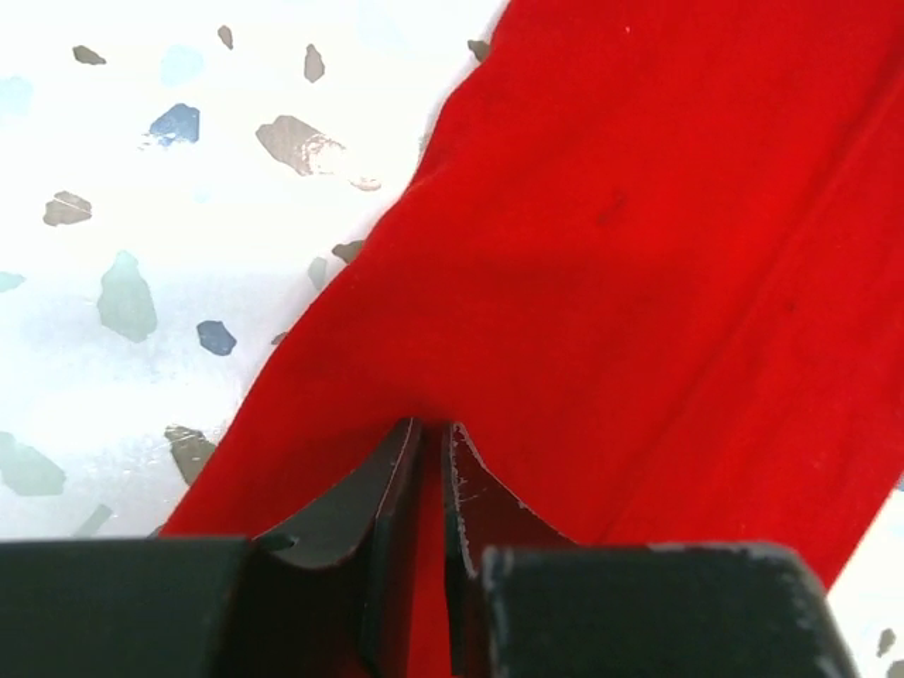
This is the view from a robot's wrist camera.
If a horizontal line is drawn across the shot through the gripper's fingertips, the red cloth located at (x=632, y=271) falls above it.
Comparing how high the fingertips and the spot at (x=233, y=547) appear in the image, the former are higher.
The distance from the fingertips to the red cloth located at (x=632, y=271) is 7.2 cm.
